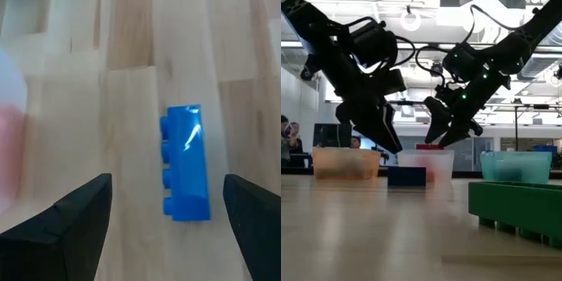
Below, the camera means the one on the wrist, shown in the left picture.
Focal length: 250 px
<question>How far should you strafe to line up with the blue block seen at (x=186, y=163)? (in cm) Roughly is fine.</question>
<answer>1 right</answer>
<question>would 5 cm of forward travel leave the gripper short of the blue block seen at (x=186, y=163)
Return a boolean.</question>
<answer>False</answer>
